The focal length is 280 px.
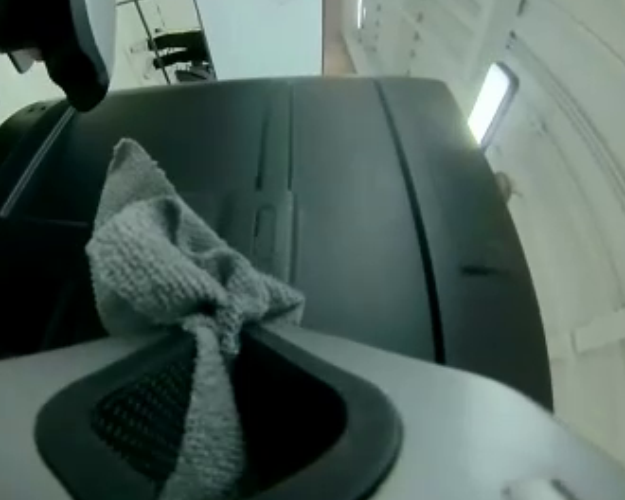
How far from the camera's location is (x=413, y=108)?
331mm

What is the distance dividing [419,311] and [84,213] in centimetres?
31.4

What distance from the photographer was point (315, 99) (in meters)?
0.32

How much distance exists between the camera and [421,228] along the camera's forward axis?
0.25 m

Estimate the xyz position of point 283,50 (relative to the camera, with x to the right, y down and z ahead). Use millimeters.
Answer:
(-147, -1465, 1789)

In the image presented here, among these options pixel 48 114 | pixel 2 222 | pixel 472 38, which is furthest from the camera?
pixel 472 38

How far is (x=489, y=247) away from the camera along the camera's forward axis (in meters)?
0.26

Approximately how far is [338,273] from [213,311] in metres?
0.14

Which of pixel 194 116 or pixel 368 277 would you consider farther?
pixel 194 116

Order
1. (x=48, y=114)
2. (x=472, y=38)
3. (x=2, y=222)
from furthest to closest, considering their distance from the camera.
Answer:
(x=472, y=38)
(x=48, y=114)
(x=2, y=222)

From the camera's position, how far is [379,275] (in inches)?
9.09

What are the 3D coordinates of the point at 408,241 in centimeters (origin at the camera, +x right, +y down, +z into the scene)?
(7.9, -0.5, 24.6)

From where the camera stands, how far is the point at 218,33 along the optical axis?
61.90 inches

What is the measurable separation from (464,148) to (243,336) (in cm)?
32.2

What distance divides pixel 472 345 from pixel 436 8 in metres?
3.20

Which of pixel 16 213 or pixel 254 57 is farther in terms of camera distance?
pixel 254 57

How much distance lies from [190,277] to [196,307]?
1.2cm

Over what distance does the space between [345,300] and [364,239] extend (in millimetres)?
53

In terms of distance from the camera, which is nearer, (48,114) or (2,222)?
(2,222)

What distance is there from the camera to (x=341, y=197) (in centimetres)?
25.8

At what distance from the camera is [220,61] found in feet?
5.94

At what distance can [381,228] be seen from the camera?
24.9 cm

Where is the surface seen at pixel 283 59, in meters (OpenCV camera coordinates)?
(-0.158, -1.436, 1.871)
